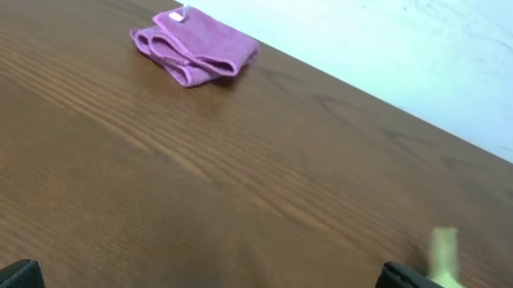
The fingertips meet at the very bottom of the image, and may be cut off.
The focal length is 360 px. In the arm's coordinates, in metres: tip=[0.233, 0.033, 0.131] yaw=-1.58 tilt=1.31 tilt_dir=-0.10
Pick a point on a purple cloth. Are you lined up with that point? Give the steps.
Purple cloth: pixel (201, 50)
Where the gripper would land, going straight down: below the picture
Error right in the picture ≈ 0.031 m
Error up in the picture ≈ 0.350 m
Picture right, in the arm's axes = (cos(yaw), sin(yaw)) = (cos(-1.58), sin(-1.58)) = (-0.009, -1.000)
Picture up, in the arm's axes = (-sin(yaw), cos(yaw)) = (1.000, -0.009)
Move = error right · picture right + error up · picture up = 0.031 · (-0.009, -1.000) + 0.350 · (1.000, -0.009) = (0.350, -0.034) m
New position = tip + move = (0.233, 0.033) + (0.350, -0.034) = (0.583, -0.001) m
Distance to move = √(0.350² + (-0.034)²) = 0.352 m
Lined up (within 0.02 m)? 0.352 ≥ 0.02, so no
